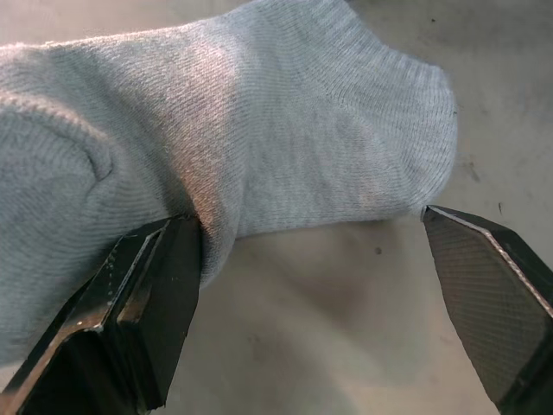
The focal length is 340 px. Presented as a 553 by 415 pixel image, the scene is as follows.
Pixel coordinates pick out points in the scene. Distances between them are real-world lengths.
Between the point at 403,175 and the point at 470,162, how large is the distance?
2.9 centimetres

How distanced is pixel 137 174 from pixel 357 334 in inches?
3.04

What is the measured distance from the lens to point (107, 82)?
0.09 meters

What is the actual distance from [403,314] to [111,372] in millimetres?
81

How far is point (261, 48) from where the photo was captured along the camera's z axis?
10.7cm

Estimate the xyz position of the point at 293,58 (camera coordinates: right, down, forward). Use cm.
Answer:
(0.5, -5.0, 11.3)

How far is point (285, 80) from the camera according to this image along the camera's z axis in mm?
109

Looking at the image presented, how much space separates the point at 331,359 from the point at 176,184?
6.7 centimetres

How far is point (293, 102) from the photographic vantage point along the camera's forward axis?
10.8 cm

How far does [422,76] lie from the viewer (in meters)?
0.13

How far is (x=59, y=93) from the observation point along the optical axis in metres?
0.09

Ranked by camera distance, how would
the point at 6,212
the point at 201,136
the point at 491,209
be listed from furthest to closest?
the point at 491,209
the point at 201,136
the point at 6,212

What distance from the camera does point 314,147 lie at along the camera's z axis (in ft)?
0.35

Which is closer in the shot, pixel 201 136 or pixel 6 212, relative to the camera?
pixel 6 212

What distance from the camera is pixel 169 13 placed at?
10.7cm

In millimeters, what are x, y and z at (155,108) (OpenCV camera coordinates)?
(-32, -26, 91)

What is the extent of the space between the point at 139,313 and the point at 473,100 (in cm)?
13.6

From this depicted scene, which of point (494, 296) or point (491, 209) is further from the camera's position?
point (491, 209)

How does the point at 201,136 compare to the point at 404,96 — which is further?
the point at 404,96

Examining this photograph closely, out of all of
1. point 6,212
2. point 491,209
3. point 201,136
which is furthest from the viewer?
point 491,209

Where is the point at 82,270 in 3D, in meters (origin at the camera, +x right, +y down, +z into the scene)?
(-0.043, 0.014, 0.074)

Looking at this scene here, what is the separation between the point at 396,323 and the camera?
10.3 centimetres

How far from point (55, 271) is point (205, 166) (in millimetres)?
41
